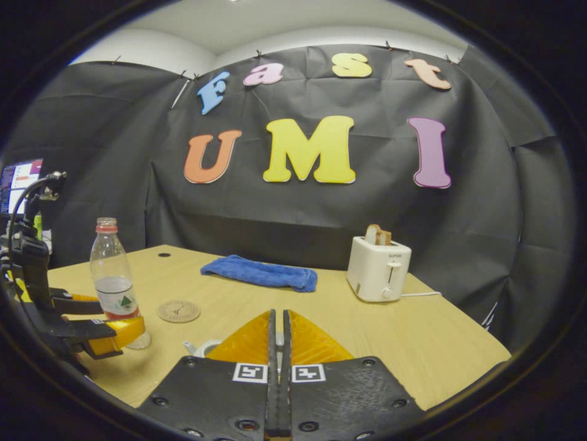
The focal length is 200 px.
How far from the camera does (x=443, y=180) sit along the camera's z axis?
50.8cm

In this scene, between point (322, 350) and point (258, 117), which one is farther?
point (258, 117)

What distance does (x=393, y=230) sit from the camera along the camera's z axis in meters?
0.61

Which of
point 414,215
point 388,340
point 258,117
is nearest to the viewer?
point 388,340

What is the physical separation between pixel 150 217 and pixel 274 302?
910 millimetres

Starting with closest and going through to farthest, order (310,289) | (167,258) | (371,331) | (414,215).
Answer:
(371,331) < (310,289) < (414,215) < (167,258)

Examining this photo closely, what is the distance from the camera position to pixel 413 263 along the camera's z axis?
601mm

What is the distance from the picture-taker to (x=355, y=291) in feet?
1.59

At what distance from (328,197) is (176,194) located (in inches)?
28.44

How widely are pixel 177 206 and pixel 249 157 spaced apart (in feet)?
1.50

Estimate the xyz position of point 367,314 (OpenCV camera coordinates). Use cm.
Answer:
(17.2, 24.1, 37.4)

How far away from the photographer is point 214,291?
443 mm

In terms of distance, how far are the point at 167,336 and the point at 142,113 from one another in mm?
1354

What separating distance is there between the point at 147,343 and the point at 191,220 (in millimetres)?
726

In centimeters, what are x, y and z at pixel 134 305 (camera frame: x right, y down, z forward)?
(-20.9, 12.7, 16.8)

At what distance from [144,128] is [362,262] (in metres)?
1.38

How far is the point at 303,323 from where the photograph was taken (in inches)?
4.65

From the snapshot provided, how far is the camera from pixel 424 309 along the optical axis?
358 mm

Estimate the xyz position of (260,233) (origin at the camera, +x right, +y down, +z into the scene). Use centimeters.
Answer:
(-12.8, 5.7, 73.7)

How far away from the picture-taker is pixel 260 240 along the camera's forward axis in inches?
29.11

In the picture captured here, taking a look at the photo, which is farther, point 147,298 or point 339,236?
point 339,236

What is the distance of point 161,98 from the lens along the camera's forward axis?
2.750 feet

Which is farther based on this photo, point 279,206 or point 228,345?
point 279,206
